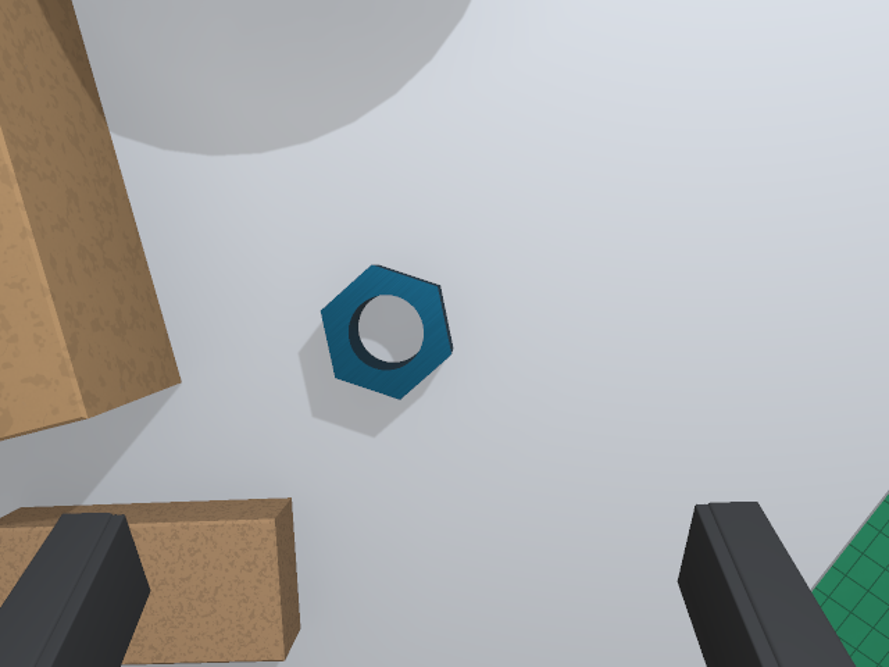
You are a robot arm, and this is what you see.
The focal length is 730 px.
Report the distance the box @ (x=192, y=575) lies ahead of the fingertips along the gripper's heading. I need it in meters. ~0.053 meters
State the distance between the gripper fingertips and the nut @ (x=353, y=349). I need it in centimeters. ~8.6 centimeters
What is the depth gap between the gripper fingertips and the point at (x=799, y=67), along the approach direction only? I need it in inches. ~4.9 inches
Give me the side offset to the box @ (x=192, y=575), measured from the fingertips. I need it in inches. left by 2.5 inches
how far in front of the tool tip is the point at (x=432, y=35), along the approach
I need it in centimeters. ~13.5 centimeters
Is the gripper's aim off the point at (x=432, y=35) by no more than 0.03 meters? no
